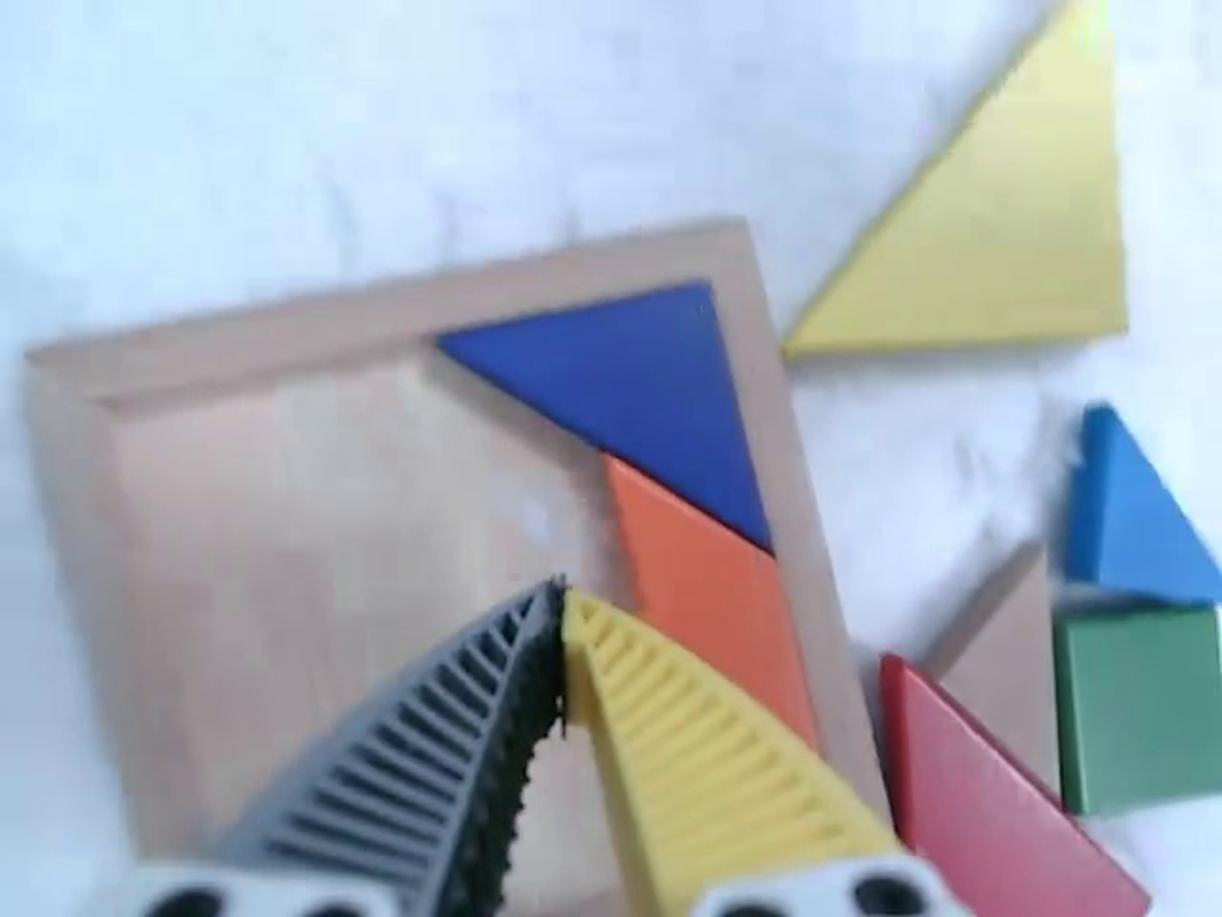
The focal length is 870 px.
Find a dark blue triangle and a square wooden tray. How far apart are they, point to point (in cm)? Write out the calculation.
Dark blue triangle: at (611, 384), depth: about 13.5 cm
Square wooden tray: at (384, 316), depth: about 13.3 cm
Difference in the image plane: about 3.6 cm
Depth difference = 13.5 - 13.3 = 0.2 cm
Distance = sqrt(difference in the image plane^2 + depth difference^2) = sqrt(3.6^2 + 0.2^2) = 3.6 cm
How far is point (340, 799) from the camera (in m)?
0.085
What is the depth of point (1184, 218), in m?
0.155
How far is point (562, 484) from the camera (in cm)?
14.2
